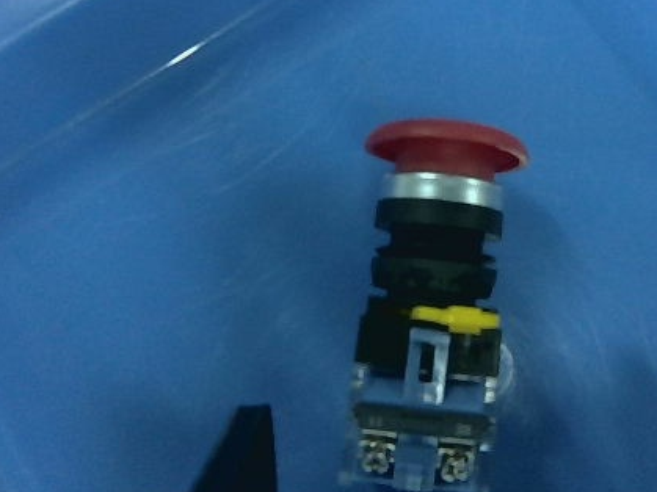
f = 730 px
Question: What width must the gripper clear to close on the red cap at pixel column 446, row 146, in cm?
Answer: 1 cm

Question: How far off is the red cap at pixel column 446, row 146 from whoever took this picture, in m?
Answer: 0.16 m

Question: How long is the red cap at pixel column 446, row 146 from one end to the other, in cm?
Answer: 4 cm

